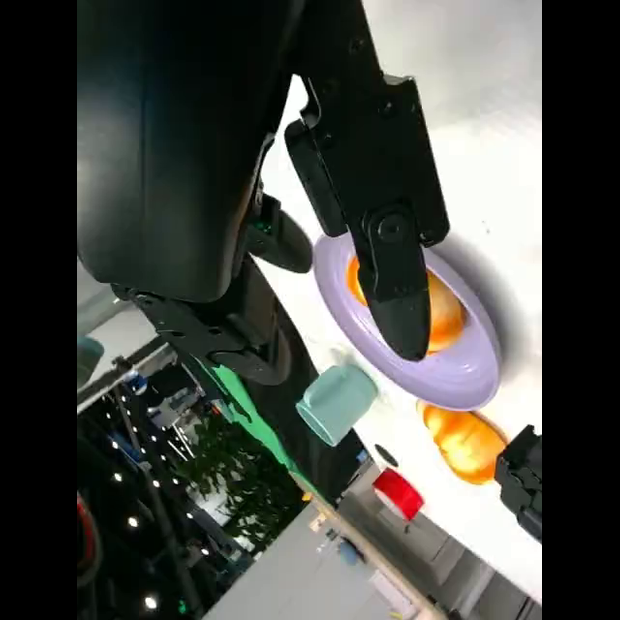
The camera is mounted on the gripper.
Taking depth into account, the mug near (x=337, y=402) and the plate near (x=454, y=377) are 0.19 meters apart.
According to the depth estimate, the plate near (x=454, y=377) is 0.34 meters from the camera.
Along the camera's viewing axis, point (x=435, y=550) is 1.81 meters out.
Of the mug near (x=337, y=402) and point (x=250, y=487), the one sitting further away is point (x=250, y=487).
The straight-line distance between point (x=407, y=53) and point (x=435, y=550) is 2.15 meters.
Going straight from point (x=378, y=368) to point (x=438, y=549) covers 1.86 meters.
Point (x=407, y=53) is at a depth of 0.19 meters.
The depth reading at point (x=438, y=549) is 1.81 meters.
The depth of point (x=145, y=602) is 4.15 meters.
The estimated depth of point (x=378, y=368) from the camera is 0.41 meters.
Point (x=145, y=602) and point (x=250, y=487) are 1.79 meters apart.
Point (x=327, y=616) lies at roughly 1.97 meters from the camera.
